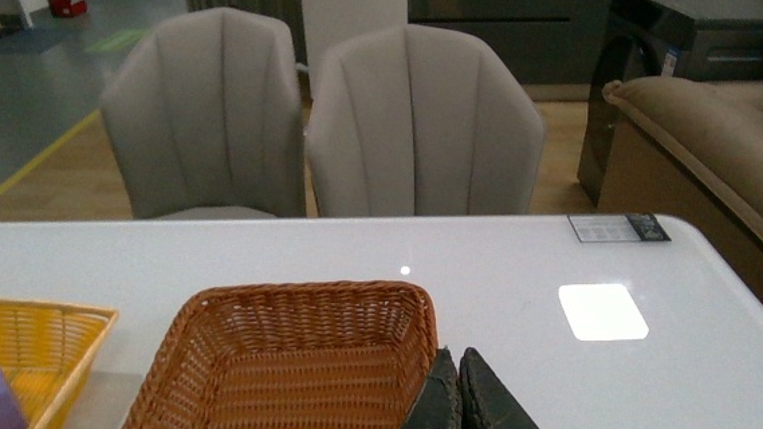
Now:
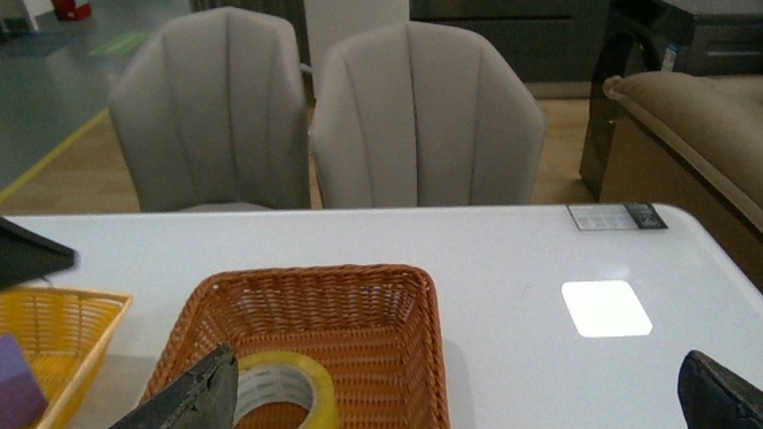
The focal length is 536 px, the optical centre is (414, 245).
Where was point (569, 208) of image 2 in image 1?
[570, 218]
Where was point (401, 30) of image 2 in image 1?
[399, 32]
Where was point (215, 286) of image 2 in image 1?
[204, 302]
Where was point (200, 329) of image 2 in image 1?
[188, 348]
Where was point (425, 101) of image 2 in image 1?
[423, 106]
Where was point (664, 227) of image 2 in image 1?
[667, 239]
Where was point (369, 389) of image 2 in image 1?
[364, 412]
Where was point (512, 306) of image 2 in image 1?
[512, 322]
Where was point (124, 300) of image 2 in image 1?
[109, 316]
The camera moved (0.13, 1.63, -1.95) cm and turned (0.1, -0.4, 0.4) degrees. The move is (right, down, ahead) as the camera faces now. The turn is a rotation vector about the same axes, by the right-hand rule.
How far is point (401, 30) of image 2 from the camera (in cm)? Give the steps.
Same point in image 1: (399, 32)
Lens distortion: small
Without the rotation = (399, 32) rotated by (-0.1, 0.4, -0.4) degrees = (401, 33)
Parallax in y = 33 - 30 = 3 px, too small to triangulate
Depth ≈ 102.3 cm
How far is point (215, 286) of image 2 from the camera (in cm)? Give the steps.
Same point in image 1: (204, 302)
Lens distortion: small
Without the rotation = (204, 302) rotated by (-0.1, 0.4, -0.4) degrees = (209, 304)
Parallax in y = 304 - 286 = 18 px
Pixels from centre = 304 - 245 = 59 px
Depth = (focal length × move down - pixels from centre × move ahead) / parallax = (536 × 1.63 - 59 × (-1.95)) / 18 = (873.68 - (-115.05)) / 18 = 988.73 / 18 = 54.9 cm
